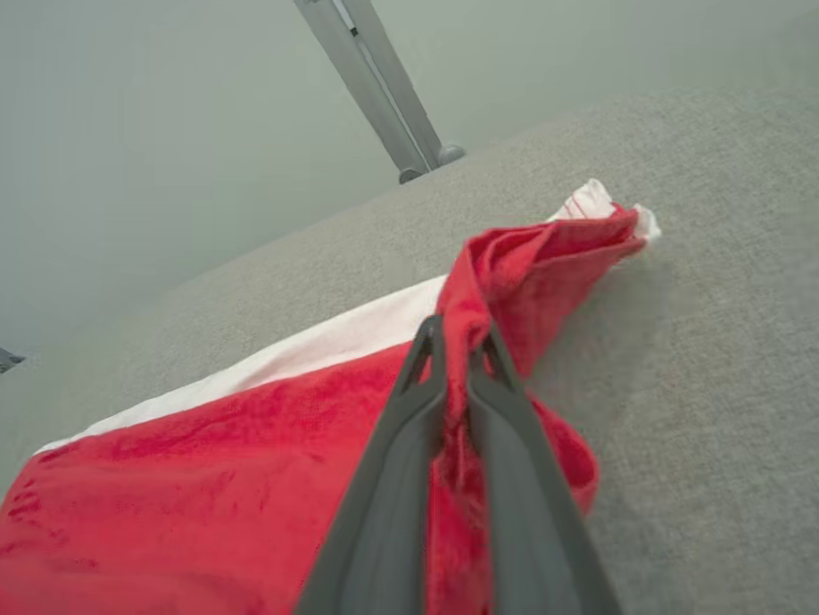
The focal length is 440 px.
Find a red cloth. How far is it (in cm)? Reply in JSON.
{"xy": [165, 518], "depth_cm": 17.7}
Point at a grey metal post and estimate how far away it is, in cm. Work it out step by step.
Position in the image: (371, 58)
Edges: (343, 80), (394, 50)
Size in the image = sqrt((394 - 343)^2 + (80 - 50)^2) = 59 px
Actual size ≈ 7.4 cm
Distance = focal length * actual size / size in the image = 440 * 7.4 / 59 = 55.2 cm
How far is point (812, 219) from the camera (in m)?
0.169
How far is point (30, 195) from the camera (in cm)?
65.2
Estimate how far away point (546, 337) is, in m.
0.163
